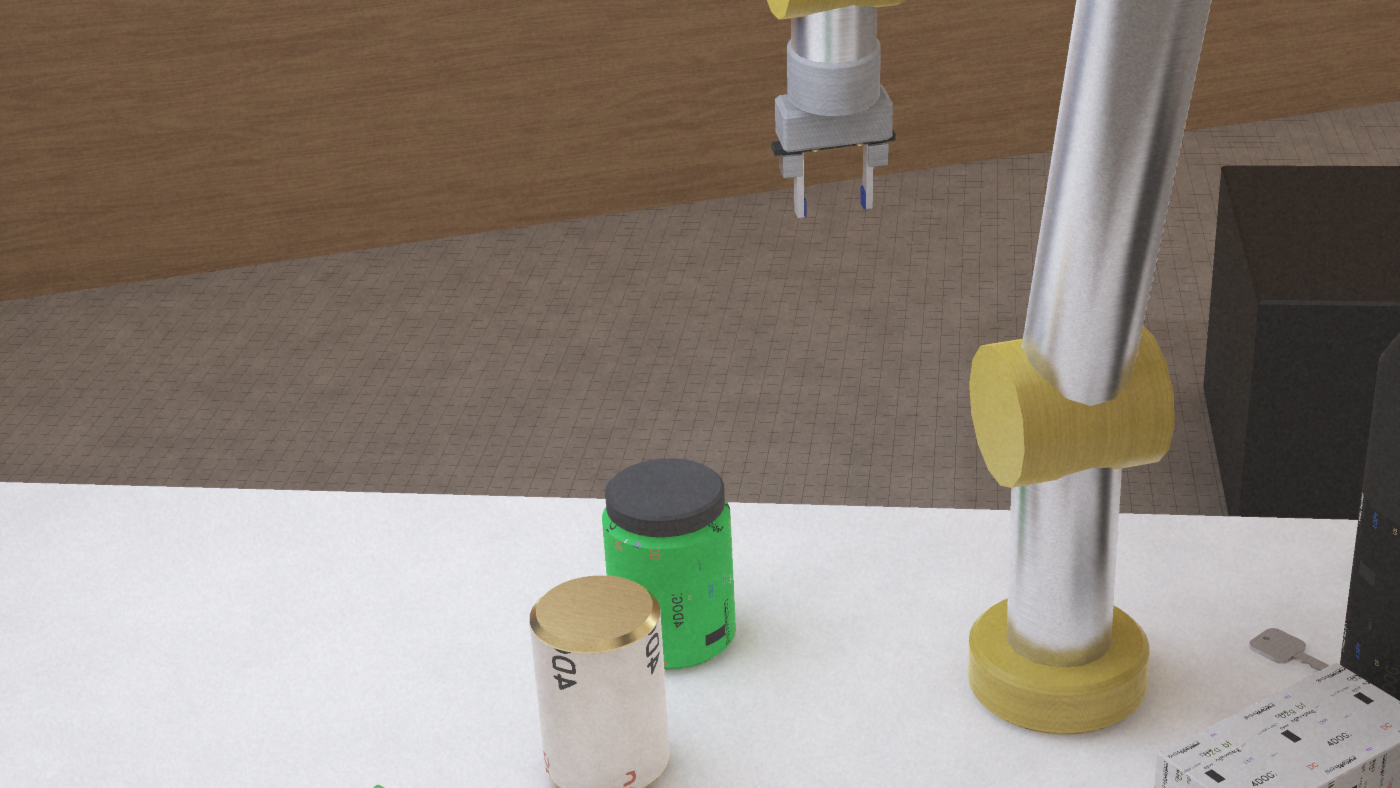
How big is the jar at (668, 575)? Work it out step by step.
True span ≈ 13.0 cm
Edges: (663, 459), (673, 668)
Span in the image = √((673 - 663)² + (668 - 459)²) = 209 px
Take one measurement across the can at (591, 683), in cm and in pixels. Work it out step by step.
True span ≈ 7.2 cm
Edges: (536, 687), (664, 678)
Span in the image = √((664 - 536)² + (687 - 678)²) = 128 px
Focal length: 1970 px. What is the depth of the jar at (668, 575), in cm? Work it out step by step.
Distance = focal length × true span / span in the image = 1970 × 13.0 / 209 = 122.5 cm
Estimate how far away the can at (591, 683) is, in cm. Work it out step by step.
Distance = focal length × true span / span in the image = 1970 × 7.2 / 128 = 110.8 cm
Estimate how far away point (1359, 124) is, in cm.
367.9
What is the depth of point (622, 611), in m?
1.106
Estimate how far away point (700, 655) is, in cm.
123.4
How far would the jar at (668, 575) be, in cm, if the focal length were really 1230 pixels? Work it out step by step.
Distance = focal length × true span / span in the image = 1230 × 13.0 / 209 = 76.5 cm
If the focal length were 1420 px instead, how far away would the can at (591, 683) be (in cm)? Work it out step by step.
Distance = focal length × true span / span in the image = 1420 × 7.2 / 128 = 79.9 cm
